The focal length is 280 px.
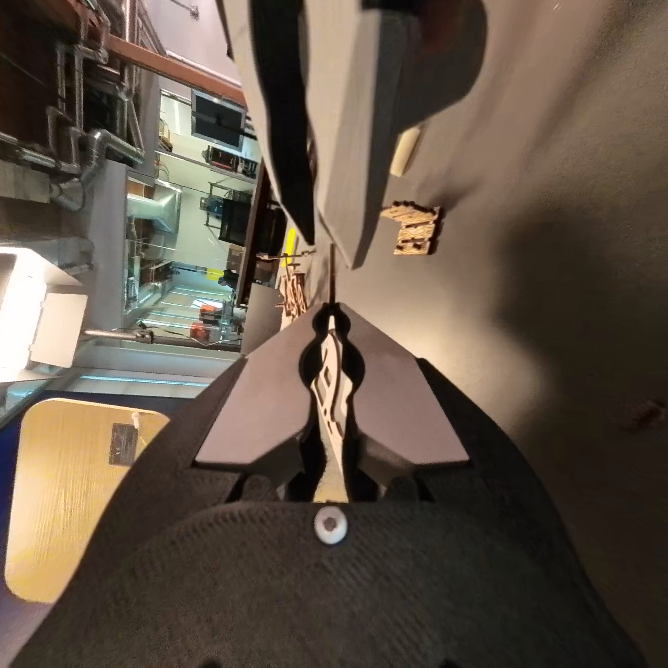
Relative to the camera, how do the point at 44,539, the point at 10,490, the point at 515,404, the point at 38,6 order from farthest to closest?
the point at 38,6 > the point at 10,490 > the point at 44,539 > the point at 515,404

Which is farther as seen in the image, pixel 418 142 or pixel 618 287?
pixel 418 142

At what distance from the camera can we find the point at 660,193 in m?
0.072

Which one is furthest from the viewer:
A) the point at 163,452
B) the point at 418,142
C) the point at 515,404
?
the point at 418,142

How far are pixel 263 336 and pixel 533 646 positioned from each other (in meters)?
0.645

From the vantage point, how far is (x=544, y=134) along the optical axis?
102 millimetres

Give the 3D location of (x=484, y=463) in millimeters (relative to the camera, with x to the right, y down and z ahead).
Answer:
(35, 30, 64)

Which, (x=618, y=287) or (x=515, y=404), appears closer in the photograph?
(x=618, y=287)

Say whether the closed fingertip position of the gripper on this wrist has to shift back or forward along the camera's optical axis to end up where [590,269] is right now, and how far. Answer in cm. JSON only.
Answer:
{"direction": "back", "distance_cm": 6.9}

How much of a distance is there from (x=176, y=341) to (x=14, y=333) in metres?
0.292

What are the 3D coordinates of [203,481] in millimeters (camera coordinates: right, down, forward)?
(-28, 32, 60)

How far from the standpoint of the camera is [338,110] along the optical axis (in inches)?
2.61

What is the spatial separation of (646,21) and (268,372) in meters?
0.149

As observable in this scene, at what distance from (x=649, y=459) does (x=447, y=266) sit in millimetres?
98

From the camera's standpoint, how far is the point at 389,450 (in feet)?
0.219

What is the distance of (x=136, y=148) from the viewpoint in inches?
172.60

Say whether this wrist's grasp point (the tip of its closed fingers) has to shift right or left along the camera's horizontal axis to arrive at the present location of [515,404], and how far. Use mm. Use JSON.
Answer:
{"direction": "right", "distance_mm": 64}

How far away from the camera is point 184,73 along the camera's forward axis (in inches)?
149.04

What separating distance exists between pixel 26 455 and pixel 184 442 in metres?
0.612

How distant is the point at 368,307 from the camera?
21.2 cm

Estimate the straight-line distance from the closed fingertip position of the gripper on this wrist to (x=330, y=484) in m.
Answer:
0.160

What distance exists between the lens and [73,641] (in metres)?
0.040

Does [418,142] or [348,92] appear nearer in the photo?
[348,92]

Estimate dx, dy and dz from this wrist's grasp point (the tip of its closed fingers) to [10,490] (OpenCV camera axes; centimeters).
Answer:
(-148.1, 73.1, 113.2)

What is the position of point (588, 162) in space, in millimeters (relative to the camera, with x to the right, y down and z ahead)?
(80, -54, 88)

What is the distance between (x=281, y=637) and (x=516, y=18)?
0.705 feet

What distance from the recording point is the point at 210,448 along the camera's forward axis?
0.067m
